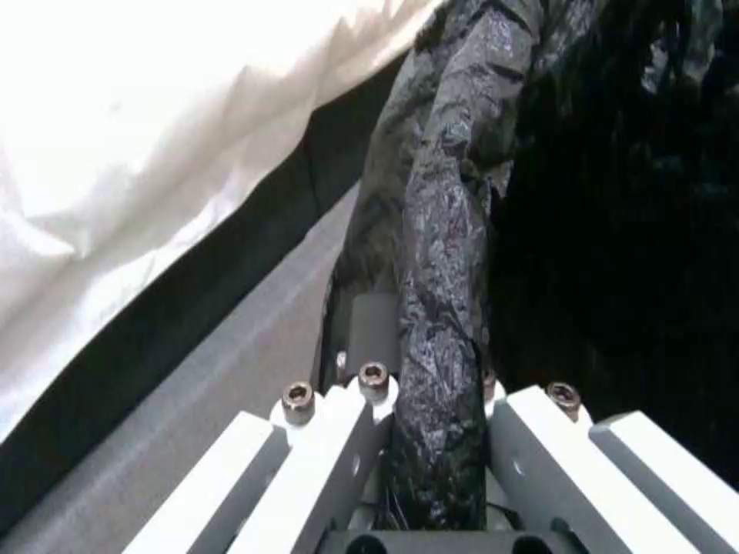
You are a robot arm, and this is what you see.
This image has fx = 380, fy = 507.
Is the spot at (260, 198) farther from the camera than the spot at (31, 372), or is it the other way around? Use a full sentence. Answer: Measured from the camera, the farther of the spot at (260, 198) and the spot at (31, 372) is the spot at (260, 198).
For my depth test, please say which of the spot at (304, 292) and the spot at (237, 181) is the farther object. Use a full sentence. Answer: Of the spot at (304, 292) and the spot at (237, 181), the one with the larger depth is the spot at (304, 292).
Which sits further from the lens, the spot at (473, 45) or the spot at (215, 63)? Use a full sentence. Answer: Of the spot at (215, 63) and the spot at (473, 45), the camera is farther from the spot at (215, 63).
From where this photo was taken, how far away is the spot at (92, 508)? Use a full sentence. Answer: The spot at (92, 508) sits 291 millimeters from the camera.
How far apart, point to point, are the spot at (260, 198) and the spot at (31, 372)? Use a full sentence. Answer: Going straight from the spot at (260, 198) to the spot at (31, 372) covers 205 millimeters.
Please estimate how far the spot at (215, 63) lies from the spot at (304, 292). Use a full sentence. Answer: Between the spot at (215, 63) and the spot at (304, 292), the distance is 213 millimeters.
